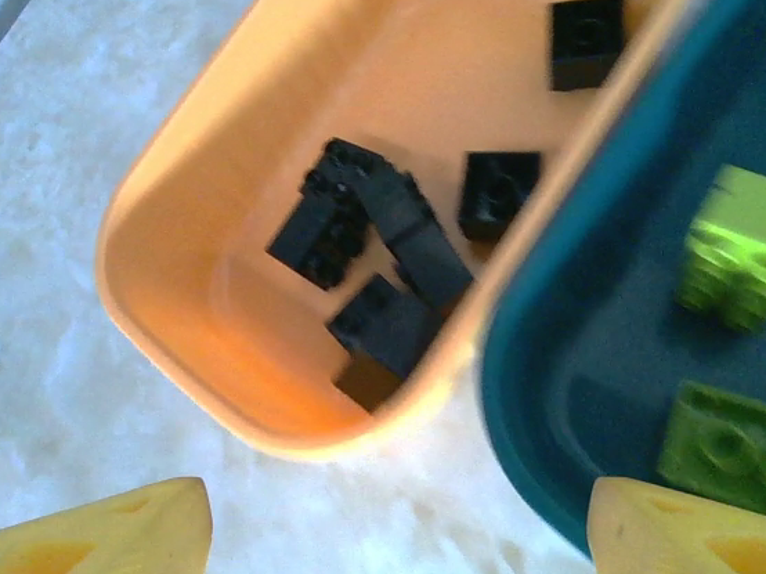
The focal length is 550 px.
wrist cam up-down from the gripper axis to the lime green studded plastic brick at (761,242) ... Up 1 inch.
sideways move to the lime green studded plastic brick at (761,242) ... Right 4 inches.
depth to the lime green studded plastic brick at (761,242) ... 6 inches.
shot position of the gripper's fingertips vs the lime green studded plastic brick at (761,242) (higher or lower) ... Lower.
